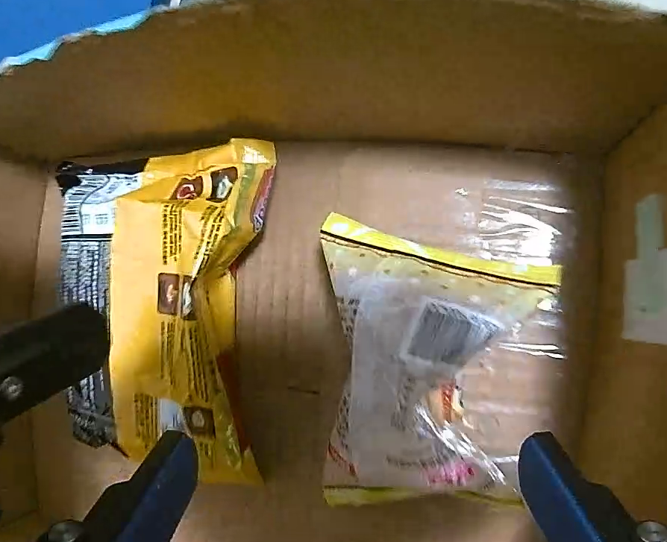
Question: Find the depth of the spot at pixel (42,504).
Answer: About 24.9 cm.

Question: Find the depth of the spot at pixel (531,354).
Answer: About 17.7 cm.

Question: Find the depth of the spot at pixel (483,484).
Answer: About 17.1 cm.

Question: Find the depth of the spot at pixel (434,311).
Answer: About 17.7 cm.

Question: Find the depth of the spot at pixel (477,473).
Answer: About 17.1 cm.

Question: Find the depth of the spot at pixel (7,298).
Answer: About 23.8 cm.

